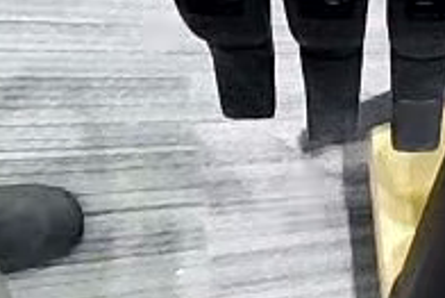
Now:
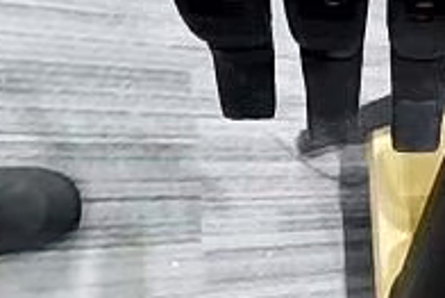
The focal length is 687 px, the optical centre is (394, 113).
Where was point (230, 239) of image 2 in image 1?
[236, 244]
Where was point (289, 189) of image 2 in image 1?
[292, 190]
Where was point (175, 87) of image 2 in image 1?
[174, 94]
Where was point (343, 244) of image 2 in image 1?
[350, 242]
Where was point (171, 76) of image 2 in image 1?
[169, 82]
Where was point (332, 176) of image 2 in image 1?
[335, 174]
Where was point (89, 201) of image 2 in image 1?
[91, 214]
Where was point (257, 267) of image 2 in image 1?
[263, 271]
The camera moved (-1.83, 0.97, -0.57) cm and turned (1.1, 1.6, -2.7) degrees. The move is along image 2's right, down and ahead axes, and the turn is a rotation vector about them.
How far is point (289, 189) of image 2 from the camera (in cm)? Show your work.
Match in image 1: (292, 190)
Lens distortion: small
With the camera's turn undone = (292, 190) rotated by (-1.1, -1.6, 2.7) degrees = (268, 198)
Parallax in x = 268 - 289 = -21 px
Pixels from centre = 268 - 394 = -126 px
Depth = (focal length * move right - pixels from centre * move ahead) / parallax = (687 * (-1.83) - (-126) * (-0.57)) / (-21) = (-1257.21 - 71.82) / (-21) = -1329.03 / (-21) = 63.3 cm
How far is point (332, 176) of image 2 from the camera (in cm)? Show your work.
Match in image 1: (335, 174)
Lens distortion: small
With the camera's turn undone = (335, 174) rotated by (-1.1, -1.6, 2.7) degrees = (312, 184)
Parallax in x = 312 - 332 = -20 px
Pixels from centre = 312 - 394 = -82 px
Depth = (focal length * move right - pixels from centre * move ahead) / parallax = (687 * (-1.83) - (-82) * (-0.57)) / (-20) = (-1257.21 - 46.74) / (-20) = -1303.95 / (-20) = 65.2 cm
